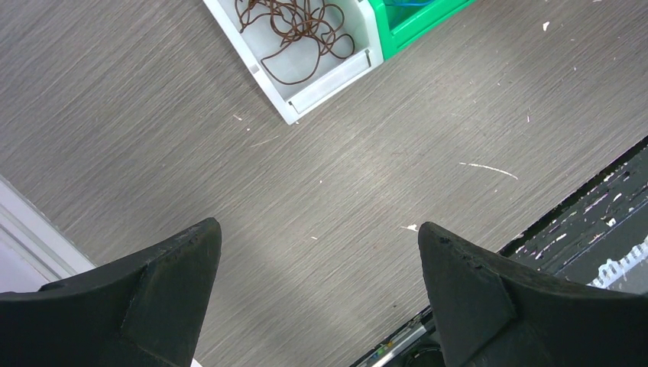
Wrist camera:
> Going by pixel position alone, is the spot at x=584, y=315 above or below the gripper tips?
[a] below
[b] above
a
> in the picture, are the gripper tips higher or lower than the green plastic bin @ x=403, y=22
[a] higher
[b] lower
b
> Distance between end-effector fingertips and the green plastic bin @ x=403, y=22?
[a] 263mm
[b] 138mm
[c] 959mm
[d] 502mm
a
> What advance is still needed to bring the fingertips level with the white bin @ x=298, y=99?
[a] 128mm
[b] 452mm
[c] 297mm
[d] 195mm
d
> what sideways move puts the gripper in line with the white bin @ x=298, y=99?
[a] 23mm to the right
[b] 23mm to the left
b
